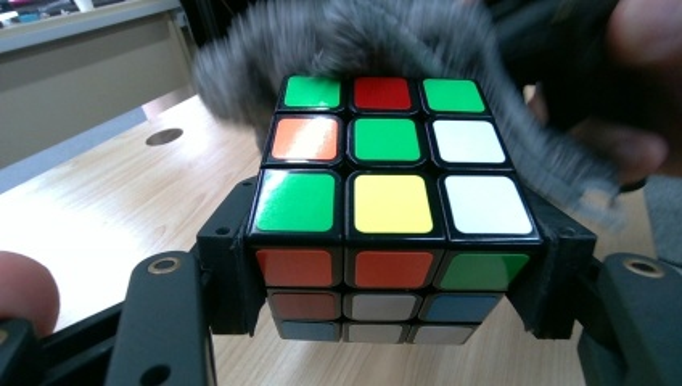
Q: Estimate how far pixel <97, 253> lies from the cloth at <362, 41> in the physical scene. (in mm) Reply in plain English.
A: Roughly 292 mm in a straight line.
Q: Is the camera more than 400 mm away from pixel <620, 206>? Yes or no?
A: no
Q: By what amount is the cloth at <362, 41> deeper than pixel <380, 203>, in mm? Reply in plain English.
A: I'd say 39 mm.
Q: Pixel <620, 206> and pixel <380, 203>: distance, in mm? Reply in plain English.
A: Somewhere around 269 mm.
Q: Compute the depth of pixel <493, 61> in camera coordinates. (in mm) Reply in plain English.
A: 117 mm or so.
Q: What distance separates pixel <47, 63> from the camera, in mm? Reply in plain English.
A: Its depth is about 1292 mm.
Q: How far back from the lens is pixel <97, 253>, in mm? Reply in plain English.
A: 289 mm or so.
